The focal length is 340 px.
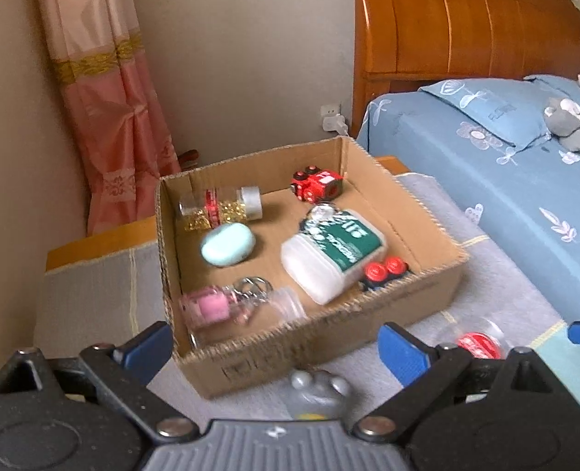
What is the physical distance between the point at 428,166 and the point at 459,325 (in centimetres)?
66.4

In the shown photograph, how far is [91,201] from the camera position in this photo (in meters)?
0.77

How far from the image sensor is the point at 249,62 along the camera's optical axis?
1.05m

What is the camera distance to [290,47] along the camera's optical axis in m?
1.07

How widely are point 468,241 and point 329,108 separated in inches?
39.83

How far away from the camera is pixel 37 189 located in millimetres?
501

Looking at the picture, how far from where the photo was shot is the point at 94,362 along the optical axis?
0.259 ft

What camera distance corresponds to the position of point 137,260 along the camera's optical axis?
15.08 inches

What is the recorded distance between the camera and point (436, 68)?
1.07 m

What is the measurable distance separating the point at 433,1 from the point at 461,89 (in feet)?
1.17

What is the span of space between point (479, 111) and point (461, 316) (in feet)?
2.77

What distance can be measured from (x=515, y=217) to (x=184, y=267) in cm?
65.9

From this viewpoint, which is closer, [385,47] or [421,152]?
[421,152]

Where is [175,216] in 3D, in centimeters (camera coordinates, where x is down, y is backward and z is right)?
(-2.4, -41.5, -14.3)

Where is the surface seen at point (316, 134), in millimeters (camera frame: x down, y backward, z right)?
(-400, -1326, 105)

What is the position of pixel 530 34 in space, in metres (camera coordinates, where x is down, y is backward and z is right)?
(-0.947, -1.102, 1.138)

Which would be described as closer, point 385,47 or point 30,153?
point 30,153

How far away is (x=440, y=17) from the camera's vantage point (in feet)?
3.18

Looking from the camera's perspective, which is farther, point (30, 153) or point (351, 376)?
point (30, 153)

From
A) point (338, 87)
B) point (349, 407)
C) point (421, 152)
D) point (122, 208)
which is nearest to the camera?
point (349, 407)

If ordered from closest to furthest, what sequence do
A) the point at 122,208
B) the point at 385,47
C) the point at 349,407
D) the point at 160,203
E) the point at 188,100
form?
1. the point at 349,407
2. the point at 160,203
3. the point at 122,208
4. the point at 385,47
5. the point at 188,100

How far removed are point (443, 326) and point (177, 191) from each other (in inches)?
13.16

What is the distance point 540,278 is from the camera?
22.53 inches
